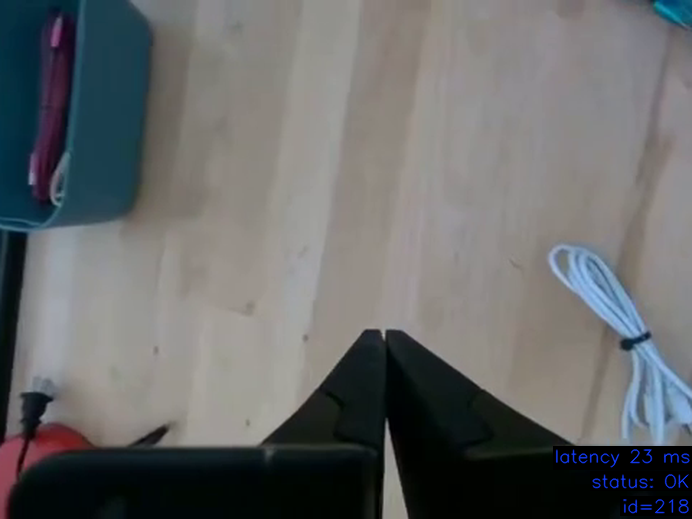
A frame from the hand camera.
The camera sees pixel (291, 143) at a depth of 346 mm.
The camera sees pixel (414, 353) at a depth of 92 mm.
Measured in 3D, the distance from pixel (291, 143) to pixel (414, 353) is 280 mm.
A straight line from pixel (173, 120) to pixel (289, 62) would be 110 mm long.
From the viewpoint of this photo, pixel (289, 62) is 346 mm away.
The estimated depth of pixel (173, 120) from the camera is 381 mm.
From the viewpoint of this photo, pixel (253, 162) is 357 mm away.
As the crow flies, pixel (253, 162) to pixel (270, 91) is 54 mm.
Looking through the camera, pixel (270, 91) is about 351 mm away.
